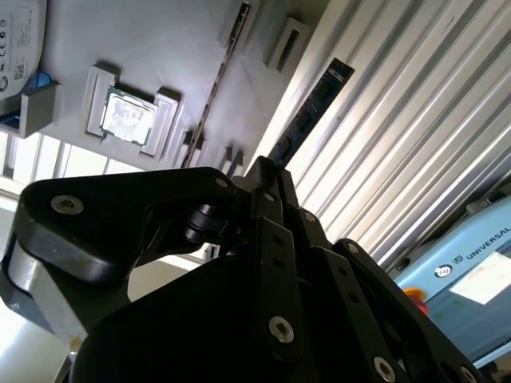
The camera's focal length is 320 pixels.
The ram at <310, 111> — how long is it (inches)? 2.1 in.
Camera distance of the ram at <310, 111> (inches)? 5.4 in.
